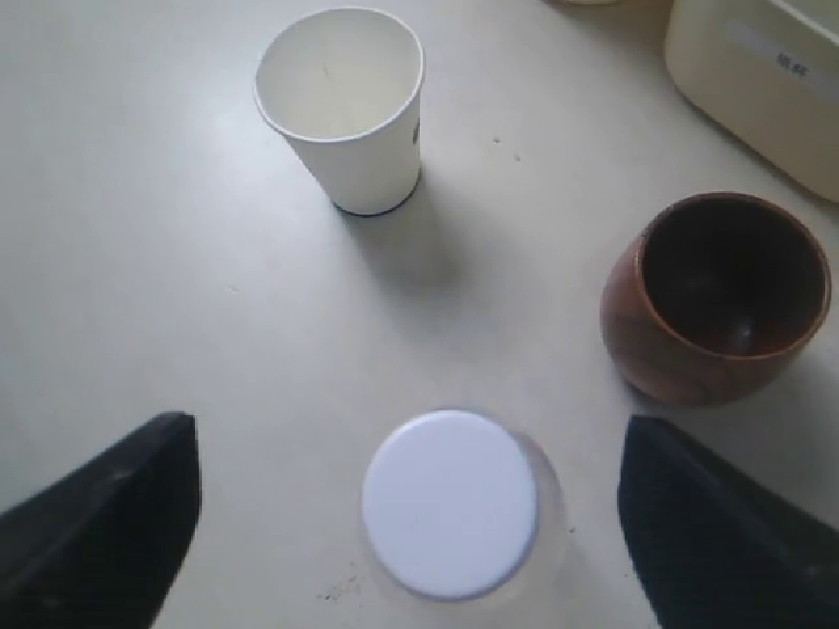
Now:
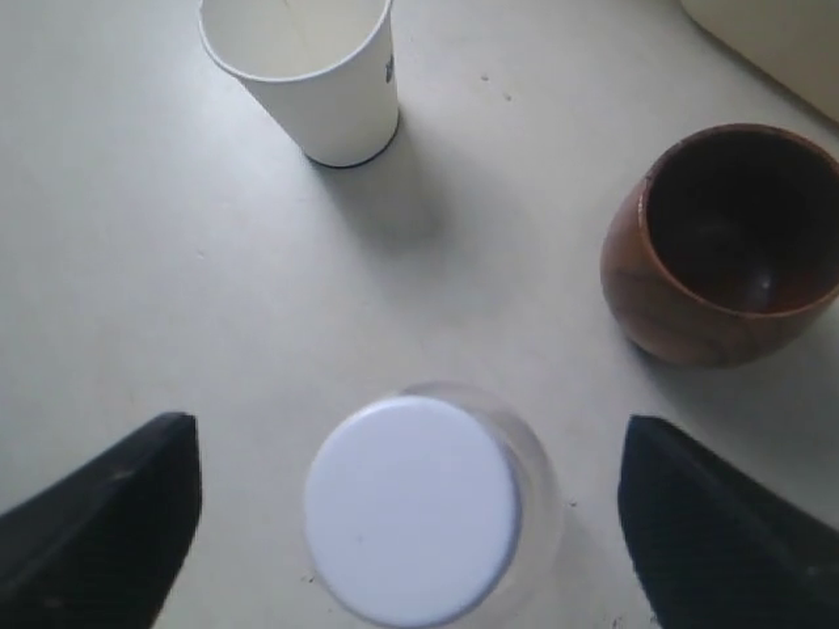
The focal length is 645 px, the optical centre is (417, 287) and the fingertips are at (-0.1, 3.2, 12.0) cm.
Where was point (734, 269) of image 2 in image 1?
[718, 318]
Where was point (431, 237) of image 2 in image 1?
[446, 282]
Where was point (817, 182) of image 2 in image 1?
[790, 246]
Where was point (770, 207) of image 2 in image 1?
[749, 265]
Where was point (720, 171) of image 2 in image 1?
[706, 232]
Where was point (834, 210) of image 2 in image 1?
[804, 270]
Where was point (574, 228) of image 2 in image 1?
[576, 278]
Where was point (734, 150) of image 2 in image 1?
[718, 215]
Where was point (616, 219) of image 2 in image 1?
[615, 271]
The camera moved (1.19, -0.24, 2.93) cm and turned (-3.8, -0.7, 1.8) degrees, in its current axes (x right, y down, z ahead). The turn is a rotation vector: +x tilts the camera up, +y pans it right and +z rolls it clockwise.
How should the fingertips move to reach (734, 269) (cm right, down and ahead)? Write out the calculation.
Match in image 1: (718, 318)
Lens distortion: small
Without the rotation = (718, 318) rotated by (3.8, 0.7, -1.8) degrees = (728, 266)
Shift in x = 728 - 734 = -6 px, too small to triangulate
Depth by eye ~ 25.7 cm
Right of the camera = (x - centre x) * depth / focal length = (734 - 417) * 25.7 / 645 = 12.6 cm
Down from the camera = (y - centre y) * depth / focal length = (269 - 287) * 25.7 / 645 = -0.7 cm
From the fingertips = (right, down, depth) - fingertips = (12.6, -0.7, 25.7) - (-0.1, 3.2, 12.0) = (12.7, -3.9, 13.7) cm
Between the fingers? no
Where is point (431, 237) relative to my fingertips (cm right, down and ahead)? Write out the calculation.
Match in image 1: (446, 282)
Lens distortion: small
Without the rotation = (446, 282) rotated by (3.8, 0.7, -1.8) degrees = (453, 238)
Shift in x = 453 - 431 = 22 px
Pixels from centre = 453 - 417 = 36 px
Depth = (focal length * move right - pixels from centre * move ahead) / shift = (645 * 1.19 - 36 * 2.93) / 22 = (767.55 - 105.48) / 22 = 662.07 / 22 = 30.1 cm
Right of the camera = (x - centre x) * depth / focal length = (431 - 417) * 30.1 / 645 = 0.7 cm
Down from the camera = (y - centre y) * depth / focal length = (237 - 287) * 30.1 / 645 = -2.3 cm
From the fingertips = (right, down, depth) - fingertips = (0.7, -2.3, 30.1) - (-0.1, 3.2, 12.0) = (0.8, -5.5, 18.1) cm
Between the fingers? no
